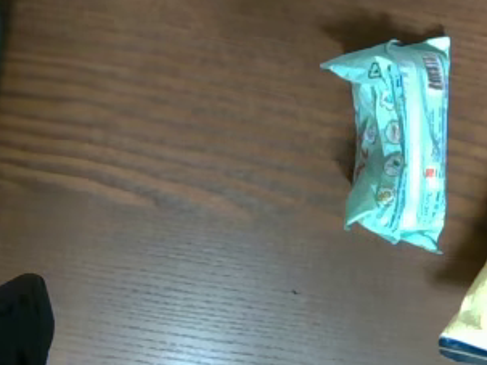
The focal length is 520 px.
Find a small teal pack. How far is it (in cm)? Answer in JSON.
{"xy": [396, 73], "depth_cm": 28.1}
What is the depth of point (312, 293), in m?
0.314
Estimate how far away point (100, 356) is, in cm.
30.5
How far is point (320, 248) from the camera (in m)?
0.315
